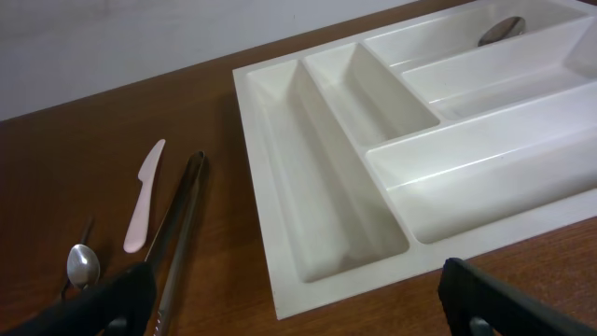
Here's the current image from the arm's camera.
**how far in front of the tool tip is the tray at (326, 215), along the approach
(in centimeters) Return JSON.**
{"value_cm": 15.5}

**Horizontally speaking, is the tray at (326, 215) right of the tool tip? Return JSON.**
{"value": true}

